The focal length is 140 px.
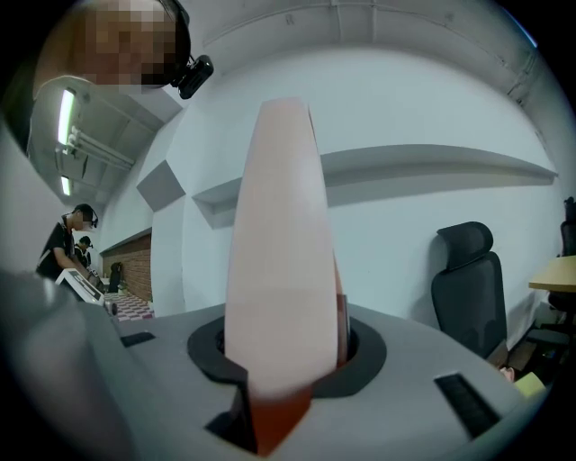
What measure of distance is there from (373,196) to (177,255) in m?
0.933

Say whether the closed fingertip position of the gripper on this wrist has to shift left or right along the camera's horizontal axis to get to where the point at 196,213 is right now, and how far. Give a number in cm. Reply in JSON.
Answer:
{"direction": "left", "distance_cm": 48.1}

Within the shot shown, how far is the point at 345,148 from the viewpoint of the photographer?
435 mm

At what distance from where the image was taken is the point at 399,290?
1.425 ft

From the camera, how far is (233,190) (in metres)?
0.637

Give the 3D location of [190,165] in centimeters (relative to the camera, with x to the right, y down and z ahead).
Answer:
(-54.4, -35.4, 61.8)

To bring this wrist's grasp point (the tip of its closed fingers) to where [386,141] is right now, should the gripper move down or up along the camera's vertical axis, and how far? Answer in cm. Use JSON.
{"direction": "up", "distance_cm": 38.3}

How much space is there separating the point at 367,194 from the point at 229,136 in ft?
2.468

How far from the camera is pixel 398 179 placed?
1.671 ft

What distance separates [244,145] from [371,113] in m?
0.600

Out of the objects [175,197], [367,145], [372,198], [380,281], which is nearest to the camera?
[367,145]

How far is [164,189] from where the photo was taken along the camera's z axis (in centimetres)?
58.4

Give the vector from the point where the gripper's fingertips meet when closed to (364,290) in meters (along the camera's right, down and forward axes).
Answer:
(0.313, 0.192, 0.368)

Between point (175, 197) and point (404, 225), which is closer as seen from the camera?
point (404, 225)

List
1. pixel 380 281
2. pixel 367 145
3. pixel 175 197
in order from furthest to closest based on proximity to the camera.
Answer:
pixel 175 197
pixel 380 281
pixel 367 145

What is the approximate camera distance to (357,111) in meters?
0.454

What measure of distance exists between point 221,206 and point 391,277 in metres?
0.919

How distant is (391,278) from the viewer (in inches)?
17.89

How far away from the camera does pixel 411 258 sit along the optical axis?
442 mm

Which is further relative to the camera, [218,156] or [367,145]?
[218,156]

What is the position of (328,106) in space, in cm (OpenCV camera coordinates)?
(18.6, -57.7, 49.9)

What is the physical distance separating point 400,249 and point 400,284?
14.5cm

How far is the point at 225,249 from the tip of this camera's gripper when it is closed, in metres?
0.674

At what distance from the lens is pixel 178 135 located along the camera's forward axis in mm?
531

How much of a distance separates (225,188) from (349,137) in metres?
0.587

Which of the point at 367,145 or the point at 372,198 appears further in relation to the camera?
the point at 372,198

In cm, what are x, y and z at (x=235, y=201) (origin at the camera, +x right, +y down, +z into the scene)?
(-29.9, -15.7, 73.0)
